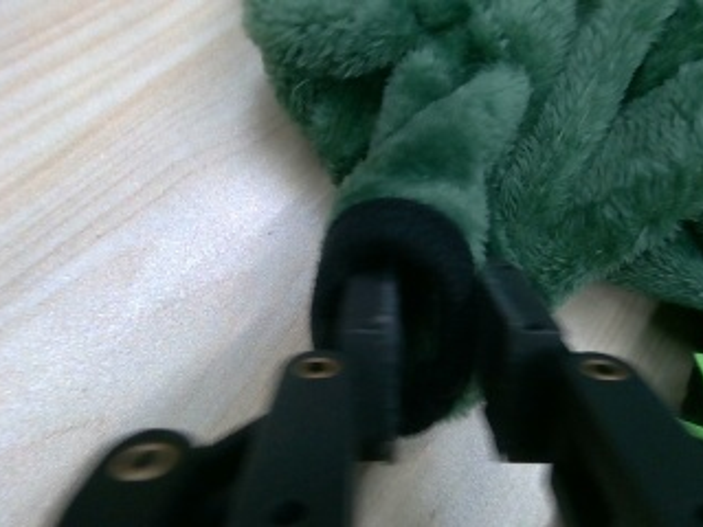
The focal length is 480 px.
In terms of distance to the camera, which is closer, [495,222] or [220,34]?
[495,222]

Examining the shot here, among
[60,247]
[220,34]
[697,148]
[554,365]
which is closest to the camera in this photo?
[554,365]

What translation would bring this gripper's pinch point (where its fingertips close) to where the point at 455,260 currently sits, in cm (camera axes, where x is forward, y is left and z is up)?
(-2.8, 0.0, 0.8)

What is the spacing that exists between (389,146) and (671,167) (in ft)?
0.190

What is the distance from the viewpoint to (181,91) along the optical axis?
0.127 meters

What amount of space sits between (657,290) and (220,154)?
111 mm

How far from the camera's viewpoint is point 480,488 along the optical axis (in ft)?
0.348

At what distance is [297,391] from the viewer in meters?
0.062

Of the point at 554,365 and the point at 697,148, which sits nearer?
the point at 554,365

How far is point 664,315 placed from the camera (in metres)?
0.116

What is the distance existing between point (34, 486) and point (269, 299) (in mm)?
57

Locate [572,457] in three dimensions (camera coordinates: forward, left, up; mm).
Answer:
(61, -30, -26)

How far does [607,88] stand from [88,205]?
0.387 feet

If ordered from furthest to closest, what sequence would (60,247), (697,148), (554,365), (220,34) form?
(220,34) → (60,247) → (697,148) → (554,365)

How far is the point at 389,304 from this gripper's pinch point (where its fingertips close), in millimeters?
37

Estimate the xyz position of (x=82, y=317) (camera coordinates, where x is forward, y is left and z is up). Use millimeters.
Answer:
(107, 58, -12)

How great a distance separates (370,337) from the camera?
71 mm

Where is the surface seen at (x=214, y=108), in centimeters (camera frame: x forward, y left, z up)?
(12.6, 3.5, 4.0)

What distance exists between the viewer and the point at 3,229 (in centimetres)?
11.1

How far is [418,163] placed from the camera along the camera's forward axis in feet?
0.300

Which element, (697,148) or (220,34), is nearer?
(697,148)

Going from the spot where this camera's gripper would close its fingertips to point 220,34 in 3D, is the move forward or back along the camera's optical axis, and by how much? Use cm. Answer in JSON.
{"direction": "forward", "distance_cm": 2.1}

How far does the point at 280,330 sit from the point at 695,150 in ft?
0.314

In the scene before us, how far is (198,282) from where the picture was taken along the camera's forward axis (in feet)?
0.369

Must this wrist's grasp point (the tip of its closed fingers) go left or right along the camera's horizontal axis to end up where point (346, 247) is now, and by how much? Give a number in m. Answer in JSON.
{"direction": "left", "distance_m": 0.019}

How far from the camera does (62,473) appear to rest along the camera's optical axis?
9.8 centimetres
